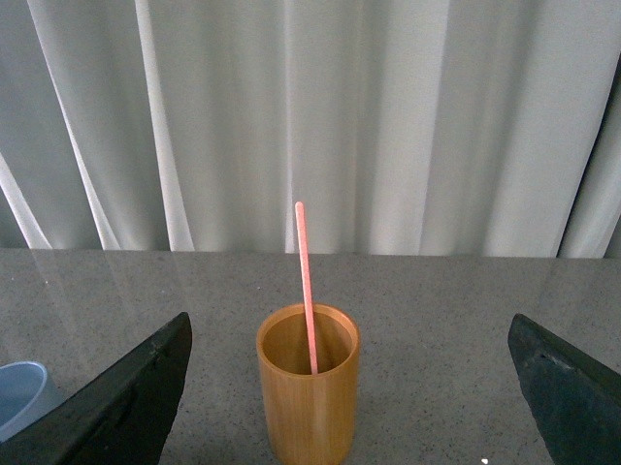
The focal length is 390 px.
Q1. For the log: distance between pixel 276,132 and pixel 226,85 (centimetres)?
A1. approx 9.5 centimetres

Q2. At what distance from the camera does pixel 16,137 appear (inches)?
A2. The depth is 22.8 inches.

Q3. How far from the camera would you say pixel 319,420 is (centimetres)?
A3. Pixel 319,420 sits about 29.9 centimetres away.

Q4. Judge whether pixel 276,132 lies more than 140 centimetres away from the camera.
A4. Nope

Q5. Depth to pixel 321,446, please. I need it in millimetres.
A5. Around 318 millimetres.

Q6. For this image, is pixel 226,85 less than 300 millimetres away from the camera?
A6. Nope

